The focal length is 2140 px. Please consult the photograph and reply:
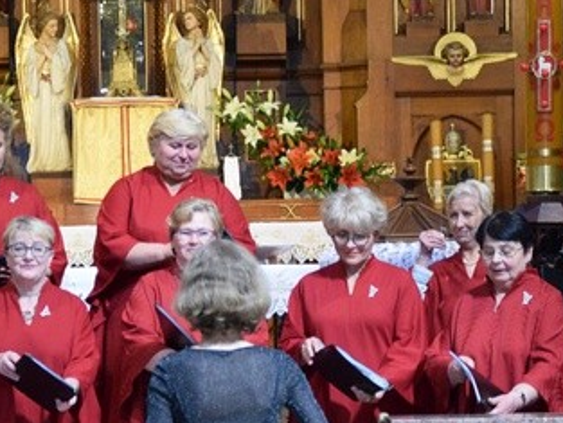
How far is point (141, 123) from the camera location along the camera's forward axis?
11.0 metres

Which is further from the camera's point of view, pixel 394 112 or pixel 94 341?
pixel 394 112

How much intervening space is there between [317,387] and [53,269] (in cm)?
101

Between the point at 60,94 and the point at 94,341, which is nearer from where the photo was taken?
the point at 94,341

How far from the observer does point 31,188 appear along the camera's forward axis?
284 inches

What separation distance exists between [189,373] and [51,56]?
23.4 ft

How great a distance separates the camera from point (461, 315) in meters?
6.63

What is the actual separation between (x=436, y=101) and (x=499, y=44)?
1.55 feet

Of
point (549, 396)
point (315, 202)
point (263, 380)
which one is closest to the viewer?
point (263, 380)

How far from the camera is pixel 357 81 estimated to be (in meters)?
12.3

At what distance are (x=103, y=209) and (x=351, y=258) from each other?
88 cm

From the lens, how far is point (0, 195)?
7.14 m

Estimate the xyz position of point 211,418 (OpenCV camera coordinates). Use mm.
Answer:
(-154, 456, 4705)

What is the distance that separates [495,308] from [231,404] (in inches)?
79.7

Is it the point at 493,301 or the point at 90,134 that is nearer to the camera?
the point at 493,301

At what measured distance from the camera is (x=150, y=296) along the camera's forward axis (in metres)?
6.61

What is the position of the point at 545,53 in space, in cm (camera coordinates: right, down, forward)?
(101, -61, 830)

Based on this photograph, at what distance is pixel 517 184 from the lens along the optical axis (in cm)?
1190

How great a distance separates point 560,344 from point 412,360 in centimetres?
46

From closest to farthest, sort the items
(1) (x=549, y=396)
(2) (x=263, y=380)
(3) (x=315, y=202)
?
1. (2) (x=263, y=380)
2. (1) (x=549, y=396)
3. (3) (x=315, y=202)

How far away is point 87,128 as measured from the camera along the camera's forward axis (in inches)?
432

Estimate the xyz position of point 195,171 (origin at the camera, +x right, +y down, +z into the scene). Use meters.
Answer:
(-0.29, -0.13, 7.12)

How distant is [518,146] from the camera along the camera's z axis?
12.0 metres
